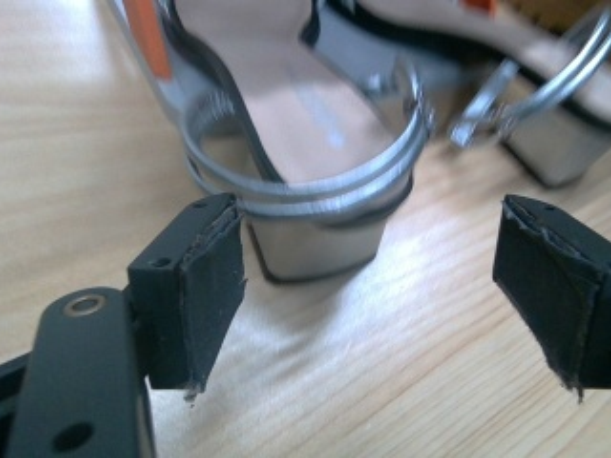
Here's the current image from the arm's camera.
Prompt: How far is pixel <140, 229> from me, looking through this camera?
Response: 16.6cm

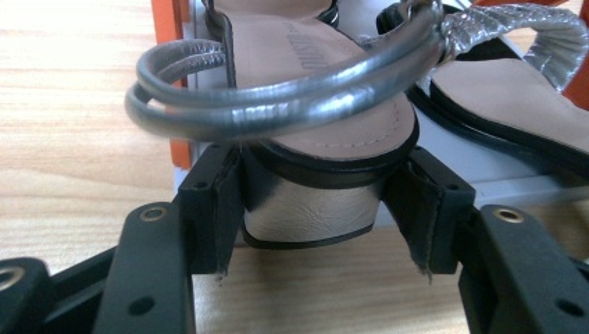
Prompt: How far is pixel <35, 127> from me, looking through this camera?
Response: 13.6cm

